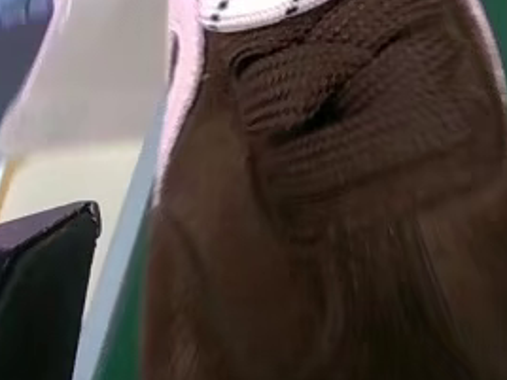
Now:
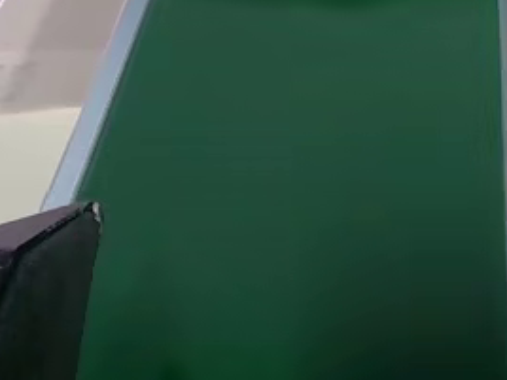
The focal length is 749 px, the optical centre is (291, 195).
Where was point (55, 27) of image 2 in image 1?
[108, 65]
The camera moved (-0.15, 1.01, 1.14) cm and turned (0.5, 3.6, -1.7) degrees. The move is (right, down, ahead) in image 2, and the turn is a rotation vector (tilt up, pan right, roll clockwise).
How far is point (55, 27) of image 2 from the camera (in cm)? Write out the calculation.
In image 1: (108, 65)
Lens distortion: small
Corrected for the turn = (108, 65) rotated by (-0.5, -3.6, 1.7) degrees = (62, 63)
Shift in y = 63 - 27 = 36 px
Pixels from centre = 63 - 195 = -132 px
Depth = (focal length × move down - pixels from centre × move ahead) / shift = (749 × 1.01 - (-132) × 1.14) / 36 = (756.49 - (-150.48)) / 36 = 906.97 / 36 = 25.2 cm
